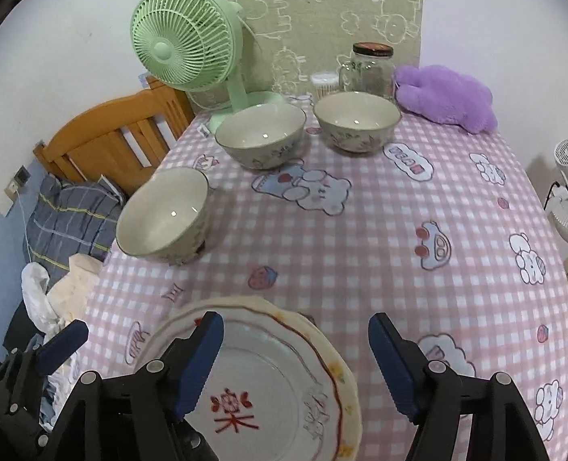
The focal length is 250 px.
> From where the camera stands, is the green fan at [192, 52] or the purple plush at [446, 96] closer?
It looks like the green fan is nearer.
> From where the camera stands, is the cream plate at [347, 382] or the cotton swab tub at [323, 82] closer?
It looks like the cream plate is nearer.
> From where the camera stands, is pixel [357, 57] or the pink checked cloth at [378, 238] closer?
It looks like the pink checked cloth at [378, 238] is nearer.
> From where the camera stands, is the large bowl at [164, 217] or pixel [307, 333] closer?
It looks like pixel [307, 333] is nearer.
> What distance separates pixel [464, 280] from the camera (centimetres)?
21.8 centimetres, roughly.
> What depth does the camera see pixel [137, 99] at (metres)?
Approximately 0.532 metres.
